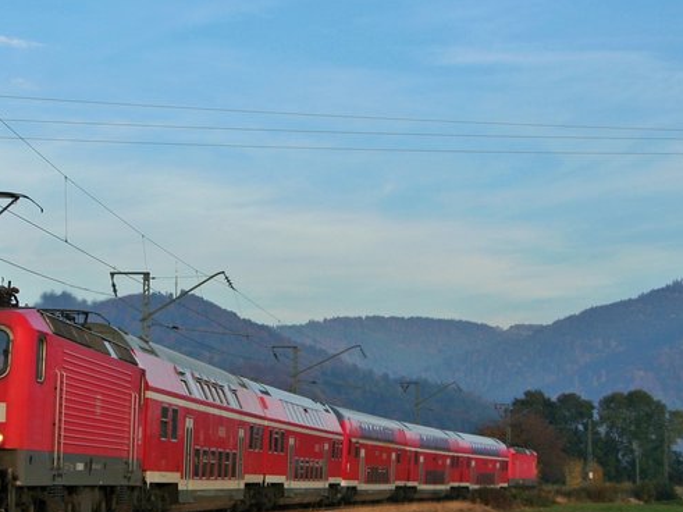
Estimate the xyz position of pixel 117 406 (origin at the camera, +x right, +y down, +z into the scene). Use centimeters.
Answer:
(-450, 303, 2756)

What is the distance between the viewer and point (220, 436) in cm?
3841

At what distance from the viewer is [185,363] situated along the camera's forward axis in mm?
36645

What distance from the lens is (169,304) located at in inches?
1881

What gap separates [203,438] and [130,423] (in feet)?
25.6

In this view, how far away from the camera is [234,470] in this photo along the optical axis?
40.2 m

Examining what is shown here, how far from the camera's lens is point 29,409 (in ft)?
70.9

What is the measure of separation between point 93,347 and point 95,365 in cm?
48

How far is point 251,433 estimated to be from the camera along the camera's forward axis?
139ft

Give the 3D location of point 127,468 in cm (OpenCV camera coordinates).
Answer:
(-452, 447, 2884)

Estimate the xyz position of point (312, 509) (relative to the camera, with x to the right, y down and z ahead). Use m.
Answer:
(-1.06, 9.27, 50.25)

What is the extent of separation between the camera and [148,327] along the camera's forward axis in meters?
50.1

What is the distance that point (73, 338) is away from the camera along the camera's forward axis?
963 inches

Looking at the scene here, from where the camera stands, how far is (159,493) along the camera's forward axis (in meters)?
32.7
